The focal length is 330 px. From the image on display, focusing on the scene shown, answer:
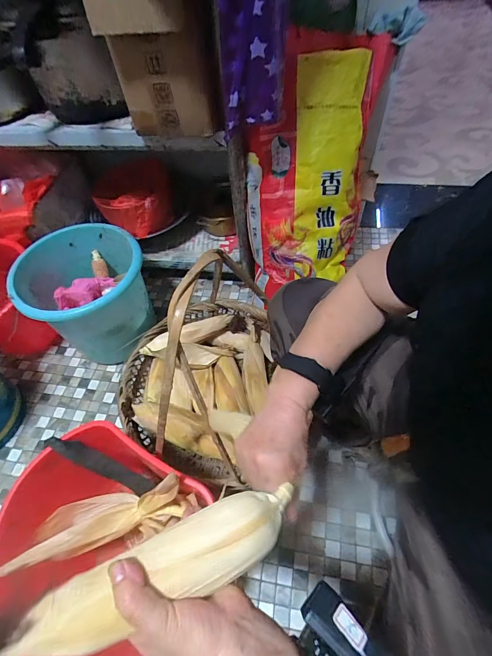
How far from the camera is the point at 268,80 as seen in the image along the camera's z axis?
54.6cm

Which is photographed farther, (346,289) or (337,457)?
(337,457)

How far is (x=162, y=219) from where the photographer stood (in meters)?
0.955

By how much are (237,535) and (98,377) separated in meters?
0.754

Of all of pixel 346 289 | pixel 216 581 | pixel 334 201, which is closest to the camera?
pixel 216 581

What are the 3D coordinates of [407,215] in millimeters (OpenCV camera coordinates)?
(566, -395, 1143)

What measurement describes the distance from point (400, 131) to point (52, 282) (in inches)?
56.03

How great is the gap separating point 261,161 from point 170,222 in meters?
0.388

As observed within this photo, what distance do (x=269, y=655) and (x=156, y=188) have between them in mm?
1274

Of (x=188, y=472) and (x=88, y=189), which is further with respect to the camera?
(x=88, y=189)

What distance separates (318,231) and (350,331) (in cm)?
40.8

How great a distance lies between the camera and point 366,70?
0.664 meters

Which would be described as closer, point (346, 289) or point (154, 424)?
point (346, 289)

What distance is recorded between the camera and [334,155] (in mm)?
689

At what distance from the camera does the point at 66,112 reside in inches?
28.03

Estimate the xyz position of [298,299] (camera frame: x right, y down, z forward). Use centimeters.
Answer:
(8.0, -4.3, 50.1)

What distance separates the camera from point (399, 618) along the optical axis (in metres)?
0.307

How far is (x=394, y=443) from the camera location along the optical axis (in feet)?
1.399

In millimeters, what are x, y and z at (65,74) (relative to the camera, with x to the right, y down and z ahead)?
(-349, -489, 628)

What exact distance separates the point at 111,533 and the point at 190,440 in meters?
0.202

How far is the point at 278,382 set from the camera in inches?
15.90

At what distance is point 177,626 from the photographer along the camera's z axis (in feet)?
0.757

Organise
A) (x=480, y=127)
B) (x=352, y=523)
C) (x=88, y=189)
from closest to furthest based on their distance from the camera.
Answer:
(x=352, y=523) < (x=88, y=189) < (x=480, y=127)
